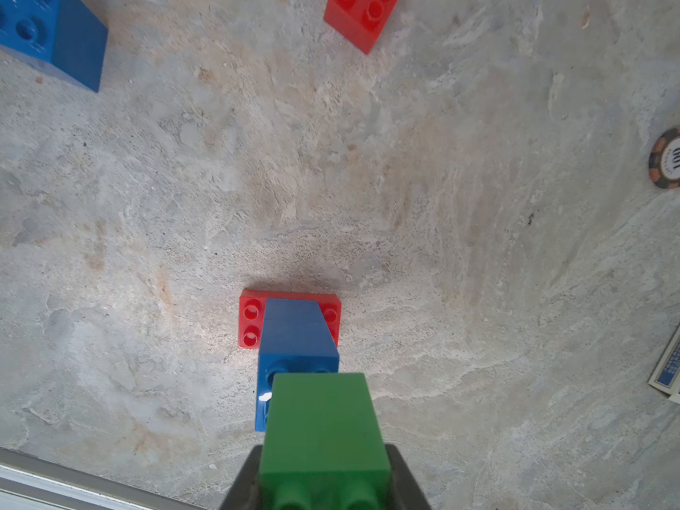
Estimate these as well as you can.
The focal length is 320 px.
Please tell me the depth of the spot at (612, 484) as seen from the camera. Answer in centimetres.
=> 29.5
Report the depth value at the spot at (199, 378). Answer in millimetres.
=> 209
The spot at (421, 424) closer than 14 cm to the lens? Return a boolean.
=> False
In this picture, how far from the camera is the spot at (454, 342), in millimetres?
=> 241
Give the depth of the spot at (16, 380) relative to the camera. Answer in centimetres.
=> 18.7
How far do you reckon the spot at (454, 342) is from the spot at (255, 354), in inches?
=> 5.8
